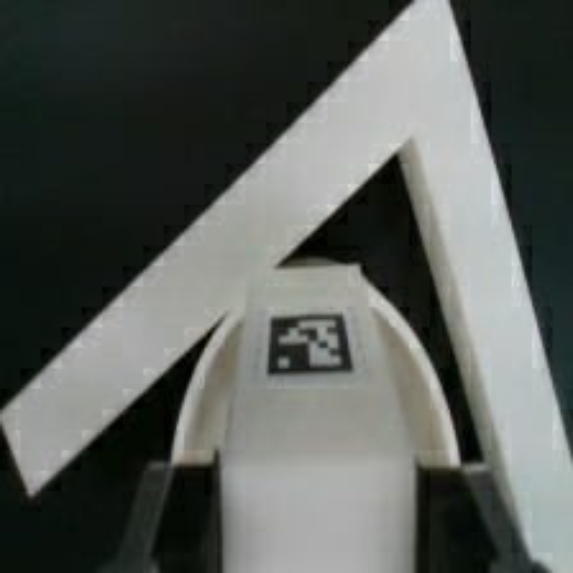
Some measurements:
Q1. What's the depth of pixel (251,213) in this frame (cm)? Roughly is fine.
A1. 13 cm from the camera.

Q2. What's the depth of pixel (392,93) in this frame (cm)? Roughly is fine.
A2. 13 cm from the camera.

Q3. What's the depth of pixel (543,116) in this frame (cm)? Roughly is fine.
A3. 16 cm from the camera.

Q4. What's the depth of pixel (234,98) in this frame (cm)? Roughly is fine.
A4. 16 cm from the camera.

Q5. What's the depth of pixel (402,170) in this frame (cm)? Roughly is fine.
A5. 16 cm from the camera.

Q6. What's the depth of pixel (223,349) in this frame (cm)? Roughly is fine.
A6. 14 cm from the camera.

